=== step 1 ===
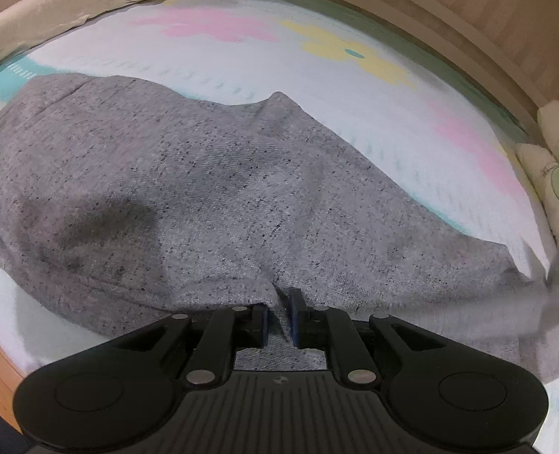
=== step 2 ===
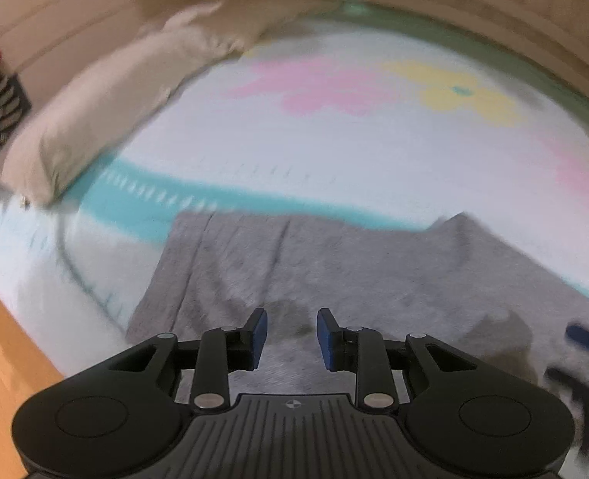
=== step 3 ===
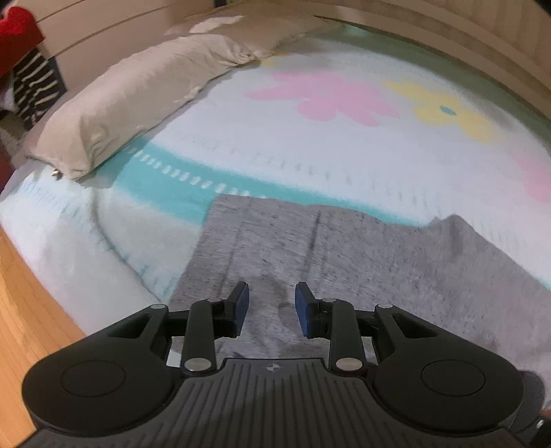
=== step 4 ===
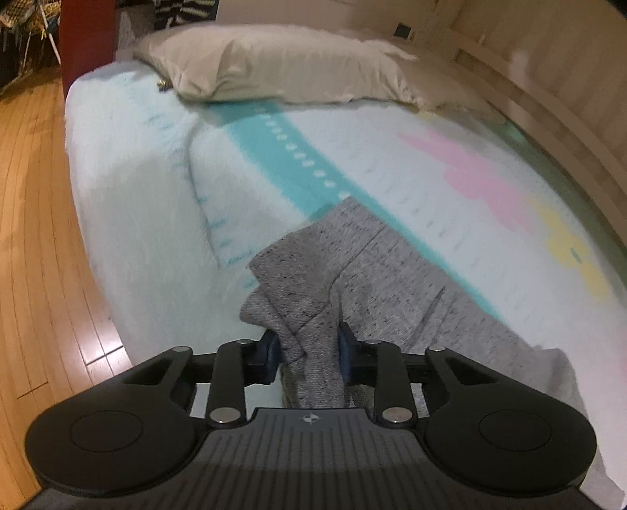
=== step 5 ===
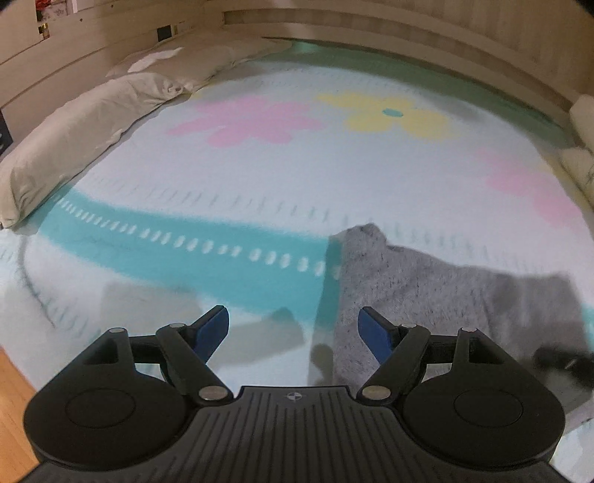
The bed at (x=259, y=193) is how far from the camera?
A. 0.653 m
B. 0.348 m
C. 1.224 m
B.
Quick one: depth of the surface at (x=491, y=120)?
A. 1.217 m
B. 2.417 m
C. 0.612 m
C.
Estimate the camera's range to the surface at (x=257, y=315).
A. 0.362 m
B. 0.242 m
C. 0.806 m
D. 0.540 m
B.
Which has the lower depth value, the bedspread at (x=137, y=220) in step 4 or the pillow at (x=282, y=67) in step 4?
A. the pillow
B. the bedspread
B.
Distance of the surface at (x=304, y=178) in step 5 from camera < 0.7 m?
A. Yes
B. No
A.
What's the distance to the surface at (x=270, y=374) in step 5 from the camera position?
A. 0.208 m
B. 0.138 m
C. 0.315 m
A.
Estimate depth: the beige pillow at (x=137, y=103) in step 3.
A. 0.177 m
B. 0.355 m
B.
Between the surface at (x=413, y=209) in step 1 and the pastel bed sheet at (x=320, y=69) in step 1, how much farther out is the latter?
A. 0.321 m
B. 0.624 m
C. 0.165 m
C.
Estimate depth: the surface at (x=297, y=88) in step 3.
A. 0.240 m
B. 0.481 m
B.
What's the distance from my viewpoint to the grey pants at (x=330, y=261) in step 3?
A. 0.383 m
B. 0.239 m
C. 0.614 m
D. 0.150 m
B.
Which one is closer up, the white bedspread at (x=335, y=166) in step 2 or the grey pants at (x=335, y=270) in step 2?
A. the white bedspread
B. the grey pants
B.
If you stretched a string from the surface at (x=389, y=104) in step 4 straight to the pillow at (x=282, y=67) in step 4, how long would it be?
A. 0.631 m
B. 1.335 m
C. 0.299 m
C.
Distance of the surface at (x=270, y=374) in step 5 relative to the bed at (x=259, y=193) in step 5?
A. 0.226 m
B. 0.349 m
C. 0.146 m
A.
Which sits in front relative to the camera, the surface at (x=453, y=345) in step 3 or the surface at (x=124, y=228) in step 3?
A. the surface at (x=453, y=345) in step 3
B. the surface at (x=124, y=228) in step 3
A.
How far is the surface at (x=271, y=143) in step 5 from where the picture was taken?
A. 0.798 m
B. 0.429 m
B.
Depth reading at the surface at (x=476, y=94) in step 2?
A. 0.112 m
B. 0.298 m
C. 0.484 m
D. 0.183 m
C.
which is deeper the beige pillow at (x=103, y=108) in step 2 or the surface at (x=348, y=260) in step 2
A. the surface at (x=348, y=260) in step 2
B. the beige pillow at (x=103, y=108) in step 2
B.
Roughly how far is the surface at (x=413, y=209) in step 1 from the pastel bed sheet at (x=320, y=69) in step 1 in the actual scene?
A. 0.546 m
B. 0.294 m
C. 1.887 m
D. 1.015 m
B.
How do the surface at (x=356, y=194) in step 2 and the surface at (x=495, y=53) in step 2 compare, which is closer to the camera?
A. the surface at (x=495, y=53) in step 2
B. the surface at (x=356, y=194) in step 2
B.
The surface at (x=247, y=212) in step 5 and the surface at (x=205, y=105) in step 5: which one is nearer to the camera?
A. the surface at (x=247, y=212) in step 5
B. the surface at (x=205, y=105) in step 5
A.
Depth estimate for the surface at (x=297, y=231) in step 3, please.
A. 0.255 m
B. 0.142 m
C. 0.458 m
A.
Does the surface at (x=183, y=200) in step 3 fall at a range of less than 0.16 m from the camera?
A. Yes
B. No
B.
